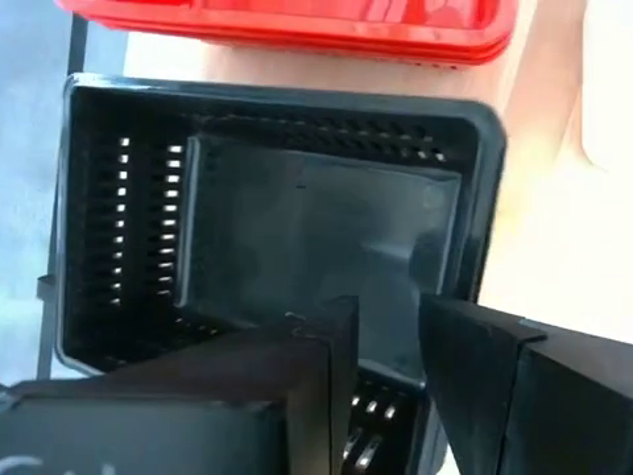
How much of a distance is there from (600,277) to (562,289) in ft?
0.089

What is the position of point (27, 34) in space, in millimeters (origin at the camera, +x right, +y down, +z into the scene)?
(-1023, -718, 1596)

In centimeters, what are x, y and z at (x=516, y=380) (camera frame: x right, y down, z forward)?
(2.9, 2.1, 6.0)

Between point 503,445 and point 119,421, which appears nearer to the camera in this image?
point 119,421

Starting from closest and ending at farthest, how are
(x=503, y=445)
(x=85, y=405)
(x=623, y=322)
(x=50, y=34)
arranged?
(x=85, y=405) → (x=503, y=445) → (x=623, y=322) → (x=50, y=34)

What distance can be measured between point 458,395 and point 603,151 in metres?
0.299

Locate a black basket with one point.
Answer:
[284, 224]

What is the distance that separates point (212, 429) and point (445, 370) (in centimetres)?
6.0

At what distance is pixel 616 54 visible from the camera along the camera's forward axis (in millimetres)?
293

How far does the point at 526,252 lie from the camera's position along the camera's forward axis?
1.024 ft

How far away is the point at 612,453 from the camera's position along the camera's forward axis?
3.9 centimetres

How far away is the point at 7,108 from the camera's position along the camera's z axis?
5.346 feet

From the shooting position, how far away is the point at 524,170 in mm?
315

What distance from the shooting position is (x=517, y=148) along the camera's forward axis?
0.317 meters

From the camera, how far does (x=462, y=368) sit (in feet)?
0.242

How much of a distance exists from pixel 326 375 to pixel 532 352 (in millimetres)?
30

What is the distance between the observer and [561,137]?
305 millimetres

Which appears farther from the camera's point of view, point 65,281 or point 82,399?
point 65,281
